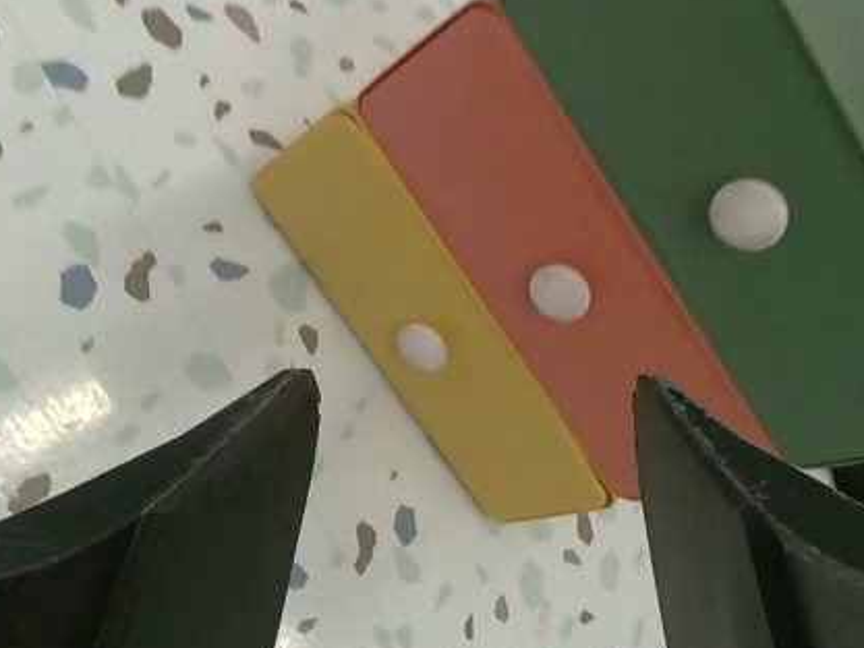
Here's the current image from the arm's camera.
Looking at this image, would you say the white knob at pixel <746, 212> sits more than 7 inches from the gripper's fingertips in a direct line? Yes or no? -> No
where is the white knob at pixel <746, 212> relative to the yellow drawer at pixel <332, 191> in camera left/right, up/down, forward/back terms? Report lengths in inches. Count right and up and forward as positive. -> [5.4, -0.5, -3.1]
